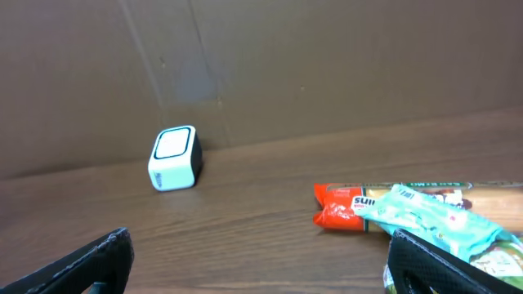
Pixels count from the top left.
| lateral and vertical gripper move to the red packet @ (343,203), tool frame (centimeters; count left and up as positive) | -11, -14 |
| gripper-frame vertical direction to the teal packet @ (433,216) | down |
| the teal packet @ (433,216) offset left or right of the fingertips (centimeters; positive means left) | -19 |
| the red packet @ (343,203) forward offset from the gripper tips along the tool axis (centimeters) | 22 |
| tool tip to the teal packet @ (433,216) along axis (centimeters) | 16 |
